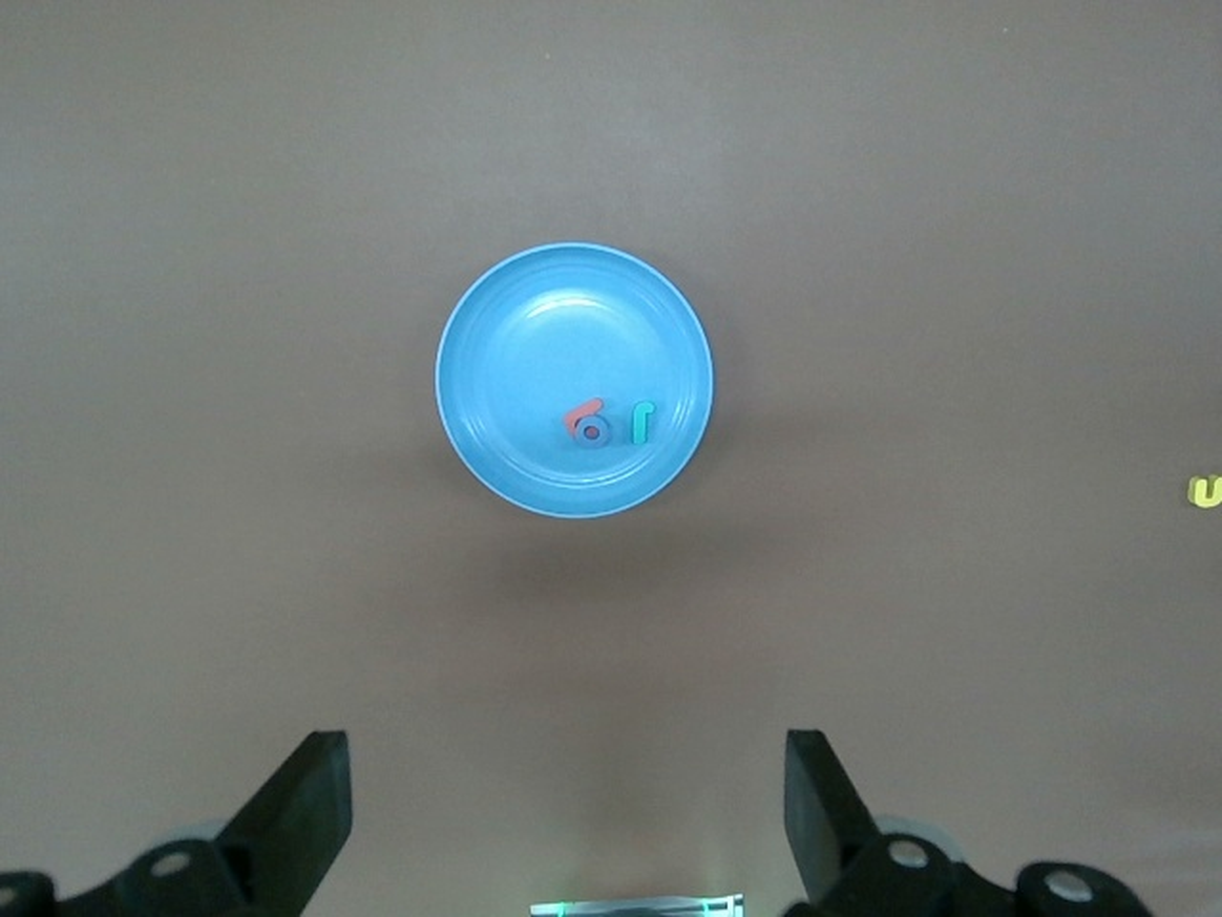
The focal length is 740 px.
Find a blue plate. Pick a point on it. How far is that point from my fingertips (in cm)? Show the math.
Where the fingertips would meet: at (570, 746), depth: about 16.4 cm
Blue plate: at (575, 363), depth: about 54.0 cm
Ahead = object depth - fingertip depth = 54.0 - 16.4 = 37.6 cm
Right of the fingertips: about -2.0 cm
Down from the fingertips: about -13.7 cm
Straight-line distance = sqrt(ahead^2 + right^2 + down^2) = sqrt(37.6^2 + (-2.0)^2 + (-13.7)^2) = 40.1 cm
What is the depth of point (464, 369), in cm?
53.2
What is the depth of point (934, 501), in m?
0.575
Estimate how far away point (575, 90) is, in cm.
50.2
